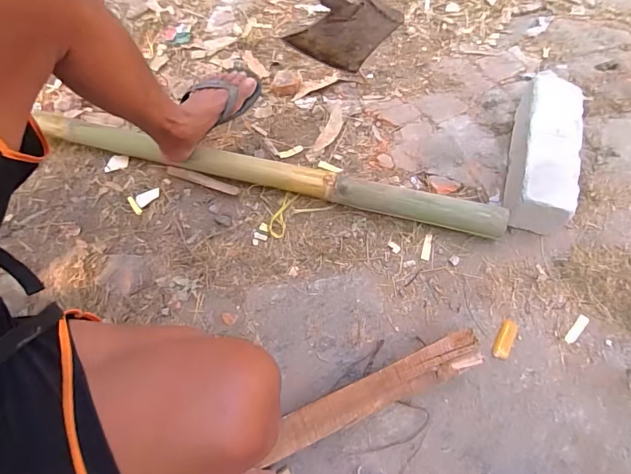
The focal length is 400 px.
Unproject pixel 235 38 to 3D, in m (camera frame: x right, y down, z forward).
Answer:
(-0.229, -0.566, 1.152)

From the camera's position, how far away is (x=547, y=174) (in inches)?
28.75

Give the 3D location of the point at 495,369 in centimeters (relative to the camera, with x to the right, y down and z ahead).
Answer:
(30.9, 22.7, 67.7)

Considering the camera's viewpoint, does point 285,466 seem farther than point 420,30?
No

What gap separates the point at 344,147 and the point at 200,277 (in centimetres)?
44.5

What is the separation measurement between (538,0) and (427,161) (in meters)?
0.701

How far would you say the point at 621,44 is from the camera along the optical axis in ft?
3.438

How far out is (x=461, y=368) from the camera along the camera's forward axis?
62.1cm

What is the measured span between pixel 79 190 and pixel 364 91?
28.70 inches

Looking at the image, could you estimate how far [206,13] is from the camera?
1232 millimetres

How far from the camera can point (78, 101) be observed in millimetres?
1083

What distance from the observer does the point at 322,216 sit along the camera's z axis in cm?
83.5

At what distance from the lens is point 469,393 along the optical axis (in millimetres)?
659

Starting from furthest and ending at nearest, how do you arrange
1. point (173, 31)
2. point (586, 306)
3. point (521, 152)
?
1. point (173, 31)
2. point (521, 152)
3. point (586, 306)

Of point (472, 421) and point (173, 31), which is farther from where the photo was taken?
point (173, 31)

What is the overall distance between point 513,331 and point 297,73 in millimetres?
798

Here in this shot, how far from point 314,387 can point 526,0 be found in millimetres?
1227

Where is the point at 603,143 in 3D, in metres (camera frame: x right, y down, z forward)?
(0.640, -0.207, 0.896)

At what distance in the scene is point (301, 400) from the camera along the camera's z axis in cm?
65.7

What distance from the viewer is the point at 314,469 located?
61.6 centimetres

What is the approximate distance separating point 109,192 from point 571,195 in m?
0.953

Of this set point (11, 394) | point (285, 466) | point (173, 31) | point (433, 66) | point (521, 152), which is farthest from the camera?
point (173, 31)

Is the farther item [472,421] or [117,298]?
[117,298]
